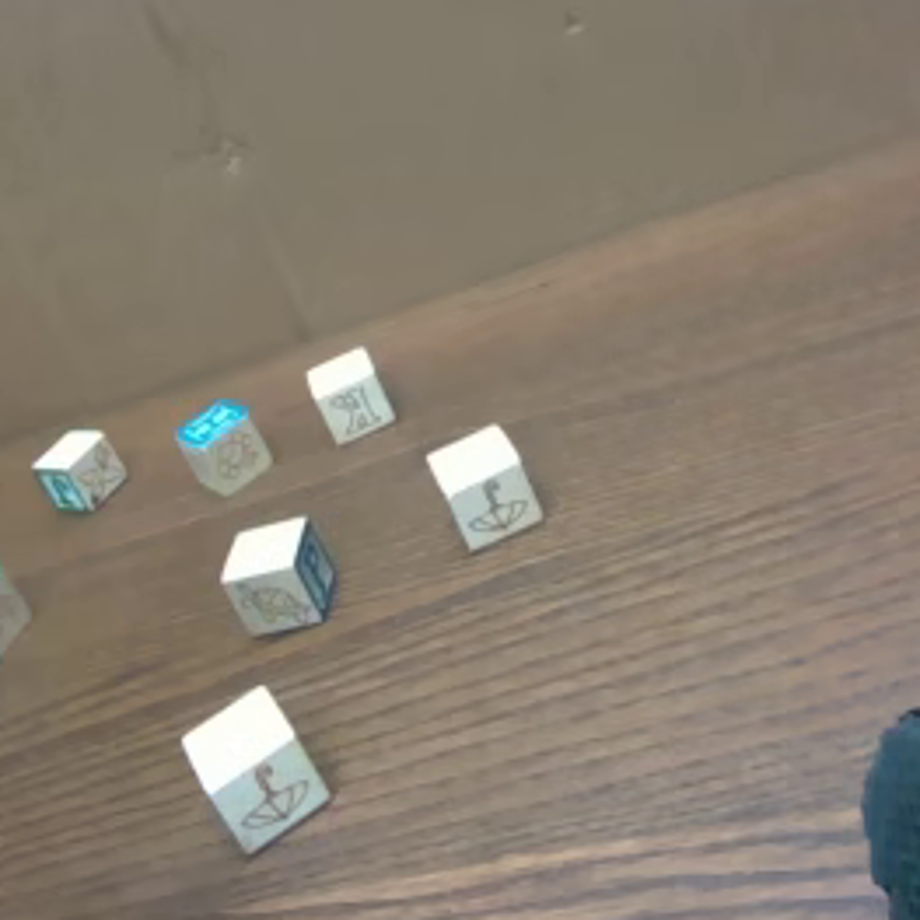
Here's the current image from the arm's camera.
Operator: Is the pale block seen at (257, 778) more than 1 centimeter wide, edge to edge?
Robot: Yes.
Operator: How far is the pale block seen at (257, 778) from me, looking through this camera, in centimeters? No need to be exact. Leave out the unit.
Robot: 33
